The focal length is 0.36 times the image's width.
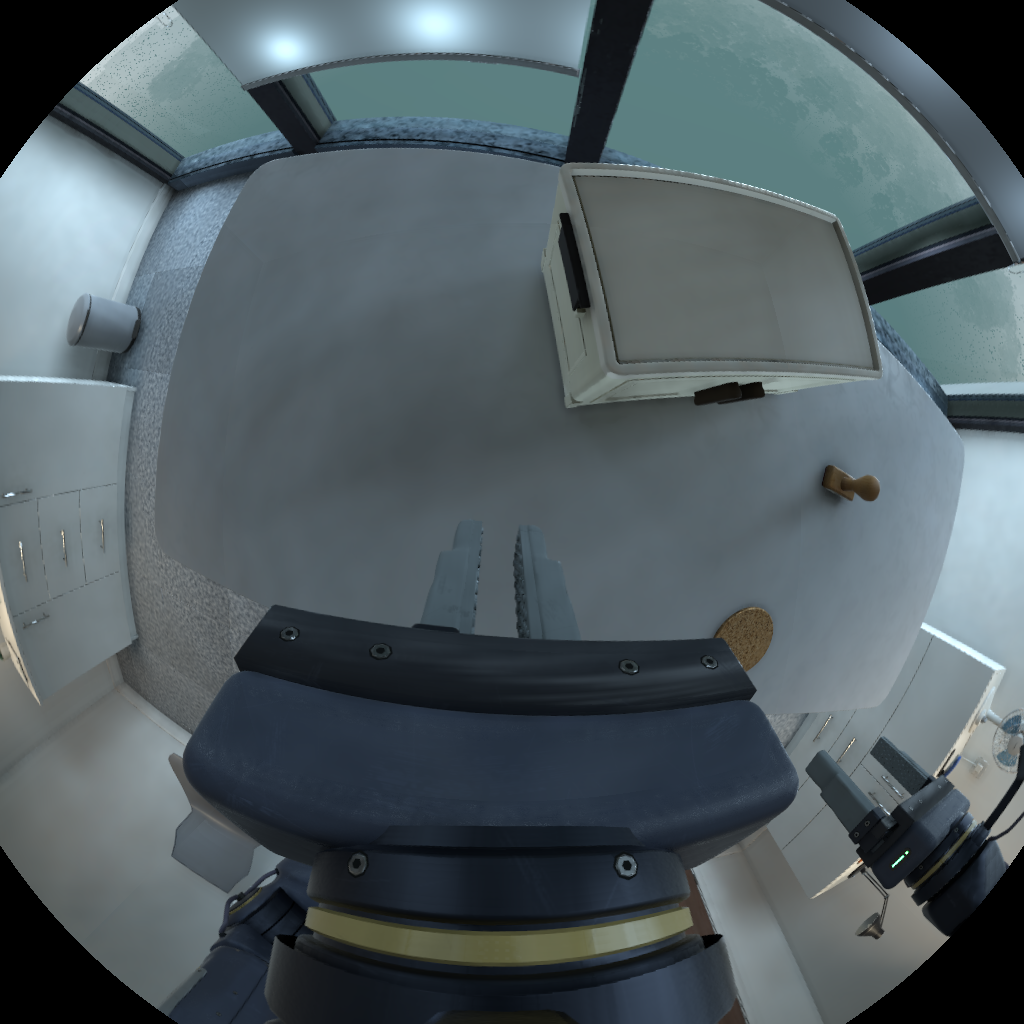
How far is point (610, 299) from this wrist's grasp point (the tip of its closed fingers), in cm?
14.8

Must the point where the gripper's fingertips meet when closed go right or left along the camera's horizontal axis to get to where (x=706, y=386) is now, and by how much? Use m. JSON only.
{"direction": "right", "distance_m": 0.161}

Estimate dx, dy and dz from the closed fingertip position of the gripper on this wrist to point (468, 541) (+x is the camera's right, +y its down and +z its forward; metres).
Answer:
(-0.011, -0.002, -0.024)

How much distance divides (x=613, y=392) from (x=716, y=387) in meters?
0.088

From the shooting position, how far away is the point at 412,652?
6.7 cm

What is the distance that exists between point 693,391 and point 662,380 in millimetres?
99

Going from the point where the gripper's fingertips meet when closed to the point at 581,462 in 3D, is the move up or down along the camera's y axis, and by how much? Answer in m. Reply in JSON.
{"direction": "up", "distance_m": 0.061}

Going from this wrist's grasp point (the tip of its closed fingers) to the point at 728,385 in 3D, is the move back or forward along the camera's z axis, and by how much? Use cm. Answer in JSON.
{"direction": "forward", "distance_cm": 6.7}

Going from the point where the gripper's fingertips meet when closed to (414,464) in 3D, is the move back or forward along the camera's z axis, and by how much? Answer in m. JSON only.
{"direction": "forward", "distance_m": 0.185}

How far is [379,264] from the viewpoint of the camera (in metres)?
0.311

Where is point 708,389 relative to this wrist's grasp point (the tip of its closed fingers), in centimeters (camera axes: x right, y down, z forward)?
(16.7, -11.4, 9.7)

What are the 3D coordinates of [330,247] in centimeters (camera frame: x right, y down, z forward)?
(-20.5, -29.8, 30.5)

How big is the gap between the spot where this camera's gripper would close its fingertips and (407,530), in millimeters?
219

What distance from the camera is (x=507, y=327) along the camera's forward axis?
0.325m

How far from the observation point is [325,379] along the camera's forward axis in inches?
13.08

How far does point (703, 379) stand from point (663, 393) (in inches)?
3.32

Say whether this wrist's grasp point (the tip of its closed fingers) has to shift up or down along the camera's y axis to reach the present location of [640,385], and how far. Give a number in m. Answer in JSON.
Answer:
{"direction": "up", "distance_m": 0.101}

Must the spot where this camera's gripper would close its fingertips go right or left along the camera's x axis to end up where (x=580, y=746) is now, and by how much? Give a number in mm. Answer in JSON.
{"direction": "right", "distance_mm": 17}

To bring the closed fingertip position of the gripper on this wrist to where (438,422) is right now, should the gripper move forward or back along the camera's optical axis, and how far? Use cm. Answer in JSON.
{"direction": "forward", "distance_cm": 17.8}

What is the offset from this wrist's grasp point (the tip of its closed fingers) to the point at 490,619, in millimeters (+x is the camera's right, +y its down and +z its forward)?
(-17, 99, 212)
